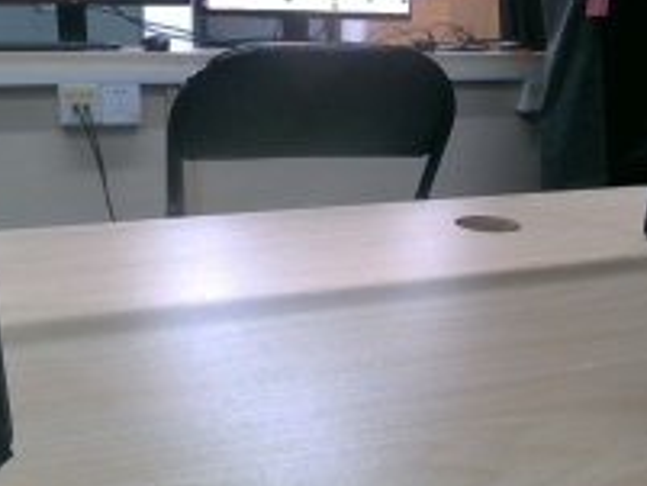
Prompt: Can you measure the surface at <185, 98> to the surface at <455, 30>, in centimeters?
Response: 131.4 cm

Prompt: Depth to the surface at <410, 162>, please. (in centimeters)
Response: 185.2 cm

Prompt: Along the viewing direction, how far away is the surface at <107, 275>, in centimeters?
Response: 42.6 cm

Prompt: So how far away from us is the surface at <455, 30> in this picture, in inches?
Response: 83.5 in

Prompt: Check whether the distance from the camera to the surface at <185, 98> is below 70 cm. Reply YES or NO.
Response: NO

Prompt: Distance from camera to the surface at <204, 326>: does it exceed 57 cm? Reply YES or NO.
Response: NO

